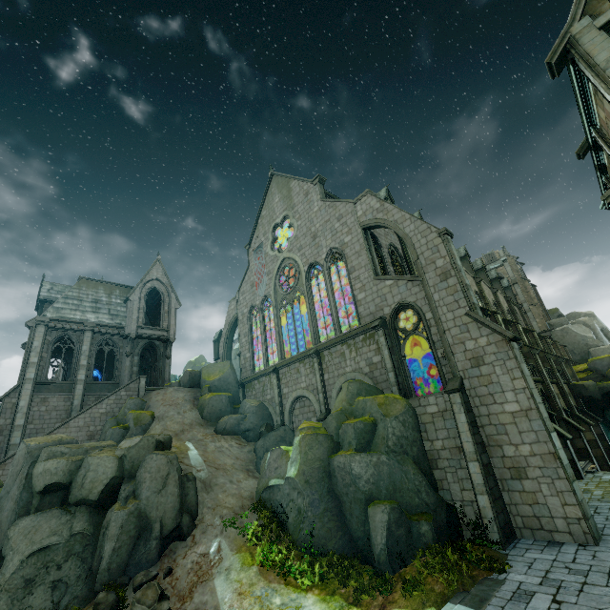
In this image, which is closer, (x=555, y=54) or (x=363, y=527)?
(x=555, y=54)

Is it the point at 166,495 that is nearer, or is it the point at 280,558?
the point at 280,558

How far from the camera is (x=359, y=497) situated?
12664 millimetres

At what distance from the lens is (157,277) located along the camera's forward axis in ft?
111

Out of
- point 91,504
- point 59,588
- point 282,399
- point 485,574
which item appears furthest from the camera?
point 282,399

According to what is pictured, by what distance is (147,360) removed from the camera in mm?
36312

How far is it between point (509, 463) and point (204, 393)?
21.9 m

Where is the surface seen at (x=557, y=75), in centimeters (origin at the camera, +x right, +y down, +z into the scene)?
(855, -777, 1034)

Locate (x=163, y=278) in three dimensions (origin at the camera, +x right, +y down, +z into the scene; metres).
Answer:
(-15.84, -2.93, 34.12)

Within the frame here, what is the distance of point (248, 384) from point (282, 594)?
18.2 meters

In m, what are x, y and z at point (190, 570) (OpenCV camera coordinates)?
(-4.49, 10.38, 11.92)

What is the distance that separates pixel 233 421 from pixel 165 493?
28.9 ft

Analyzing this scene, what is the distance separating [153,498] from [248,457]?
23.8ft

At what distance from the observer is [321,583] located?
36.3 feet

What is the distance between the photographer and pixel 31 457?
52.7 feet

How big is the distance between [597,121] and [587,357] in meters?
45.3

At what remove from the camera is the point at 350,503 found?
13.0 metres

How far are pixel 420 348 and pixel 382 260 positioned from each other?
697 centimetres

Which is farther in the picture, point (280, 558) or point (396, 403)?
point (396, 403)

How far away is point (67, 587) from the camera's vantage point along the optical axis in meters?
12.2

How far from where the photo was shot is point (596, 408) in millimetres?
34344

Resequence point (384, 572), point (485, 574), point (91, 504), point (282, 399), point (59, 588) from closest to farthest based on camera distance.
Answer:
1. point (485, 574)
2. point (384, 572)
3. point (59, 588)
4. point (91, 504)
5. point (282, 399)

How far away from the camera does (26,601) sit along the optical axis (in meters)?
11.7
